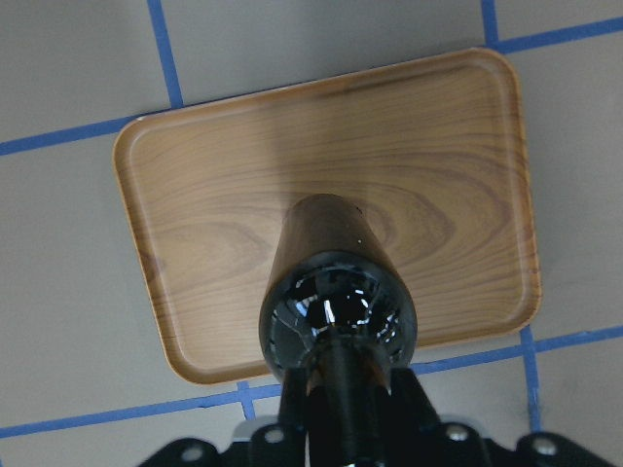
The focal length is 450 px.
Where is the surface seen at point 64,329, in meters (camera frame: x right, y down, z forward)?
(-0.214, 0.083, 0.384)

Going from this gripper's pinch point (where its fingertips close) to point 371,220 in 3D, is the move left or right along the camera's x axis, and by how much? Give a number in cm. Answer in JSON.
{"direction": "right", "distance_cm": 3.2}

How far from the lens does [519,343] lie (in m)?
0.38

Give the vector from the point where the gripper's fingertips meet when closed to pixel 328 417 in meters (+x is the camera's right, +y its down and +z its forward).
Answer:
(-0.008, -0.003, -0.026)

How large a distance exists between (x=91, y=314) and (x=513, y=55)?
396mm

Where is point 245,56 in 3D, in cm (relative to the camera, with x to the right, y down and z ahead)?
(-5.3, -13.3, 34.0)

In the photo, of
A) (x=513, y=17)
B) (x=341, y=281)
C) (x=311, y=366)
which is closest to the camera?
(x=311, y=366)

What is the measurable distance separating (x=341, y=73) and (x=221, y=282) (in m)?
0.19

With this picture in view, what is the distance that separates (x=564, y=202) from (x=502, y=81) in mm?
108

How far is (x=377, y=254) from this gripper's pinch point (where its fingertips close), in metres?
0.07

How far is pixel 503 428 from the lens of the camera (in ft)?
1.29

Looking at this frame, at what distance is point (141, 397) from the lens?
0.39 m

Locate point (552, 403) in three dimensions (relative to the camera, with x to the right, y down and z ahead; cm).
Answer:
(20.4, 14.7, 38.8)

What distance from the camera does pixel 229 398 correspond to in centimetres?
39.3

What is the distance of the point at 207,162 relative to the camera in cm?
35.3

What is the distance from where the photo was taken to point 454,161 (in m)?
0.35

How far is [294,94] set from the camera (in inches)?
13.45

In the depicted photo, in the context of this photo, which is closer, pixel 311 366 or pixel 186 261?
pixel 311 366

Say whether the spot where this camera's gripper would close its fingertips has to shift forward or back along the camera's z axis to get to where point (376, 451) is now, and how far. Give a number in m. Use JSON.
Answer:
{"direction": "back", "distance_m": 0.042}

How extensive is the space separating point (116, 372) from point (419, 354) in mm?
261

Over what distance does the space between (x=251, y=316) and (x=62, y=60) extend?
24.8 cm

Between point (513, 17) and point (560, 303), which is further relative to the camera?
point (560, 303)

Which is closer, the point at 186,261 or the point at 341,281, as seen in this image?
the point at 341,281

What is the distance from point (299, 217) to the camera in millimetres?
301

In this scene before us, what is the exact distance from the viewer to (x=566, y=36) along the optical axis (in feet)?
1.09

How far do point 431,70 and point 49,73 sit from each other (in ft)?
0.96

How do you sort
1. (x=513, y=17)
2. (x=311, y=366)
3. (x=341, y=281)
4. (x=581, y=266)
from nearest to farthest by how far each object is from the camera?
(x=311, y=366)
(x=341, y=281)
(x=513, y=17)
(x=581, y=266)
